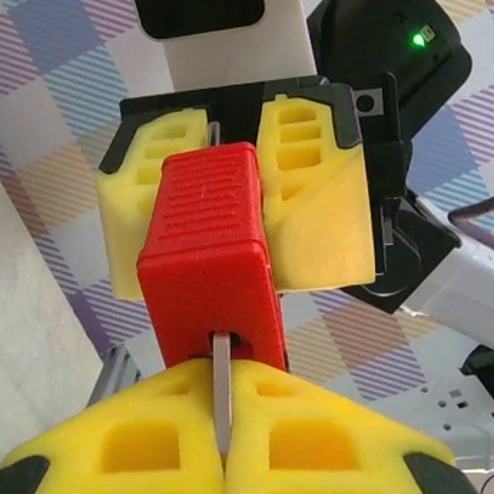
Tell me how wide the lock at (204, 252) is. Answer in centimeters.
2.0 cm.
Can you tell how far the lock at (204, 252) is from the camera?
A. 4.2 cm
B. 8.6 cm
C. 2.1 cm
B. 8.6 cm
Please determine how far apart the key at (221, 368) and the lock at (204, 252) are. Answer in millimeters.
17 mm.
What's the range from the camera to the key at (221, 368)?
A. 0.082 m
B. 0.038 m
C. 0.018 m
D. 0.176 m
A. 0.082 m
